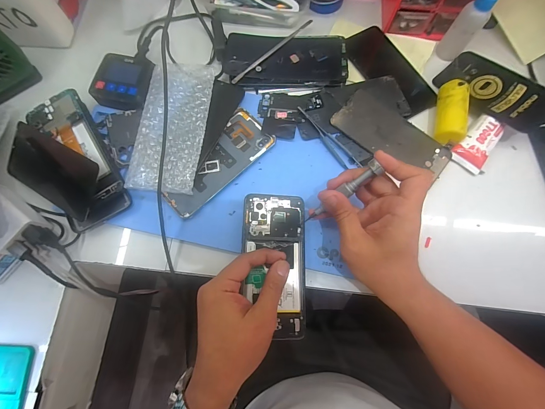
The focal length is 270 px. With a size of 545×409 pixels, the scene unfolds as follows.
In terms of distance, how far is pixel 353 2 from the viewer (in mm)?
448

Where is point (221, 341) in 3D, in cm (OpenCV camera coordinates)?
(-4.5, 12.2, 23.9)

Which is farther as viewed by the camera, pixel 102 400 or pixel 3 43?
pixel 102 400

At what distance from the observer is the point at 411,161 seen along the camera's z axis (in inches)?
13.98

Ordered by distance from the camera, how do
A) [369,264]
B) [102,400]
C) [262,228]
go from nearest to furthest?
[369,264] → [262,228] → [102,400]

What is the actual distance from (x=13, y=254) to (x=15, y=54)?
0.268 metres

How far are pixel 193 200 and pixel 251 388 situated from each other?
31.0 cm

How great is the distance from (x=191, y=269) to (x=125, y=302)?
895 mm

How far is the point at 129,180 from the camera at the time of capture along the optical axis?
0.320 metres

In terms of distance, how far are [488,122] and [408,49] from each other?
0.159 m

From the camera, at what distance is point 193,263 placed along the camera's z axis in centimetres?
32.4

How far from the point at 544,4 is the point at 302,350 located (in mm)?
624

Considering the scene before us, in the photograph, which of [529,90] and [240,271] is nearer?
[240,271]

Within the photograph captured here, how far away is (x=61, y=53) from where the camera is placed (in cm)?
40.6

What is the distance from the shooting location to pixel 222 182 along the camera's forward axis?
0.344 meters

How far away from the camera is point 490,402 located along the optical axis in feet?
0.854

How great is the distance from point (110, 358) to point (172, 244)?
0.955 metres

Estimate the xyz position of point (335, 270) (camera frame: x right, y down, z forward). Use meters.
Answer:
(0.074, 0.078, 0.316)

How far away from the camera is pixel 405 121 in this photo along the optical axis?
367 millimetres

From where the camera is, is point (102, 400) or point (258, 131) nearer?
point (258, 131)

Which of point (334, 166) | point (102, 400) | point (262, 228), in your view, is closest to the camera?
point (262, 228)

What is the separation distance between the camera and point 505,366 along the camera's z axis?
24.9 cm

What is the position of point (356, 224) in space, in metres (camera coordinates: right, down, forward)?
(0.084, 0.021, 0.270)
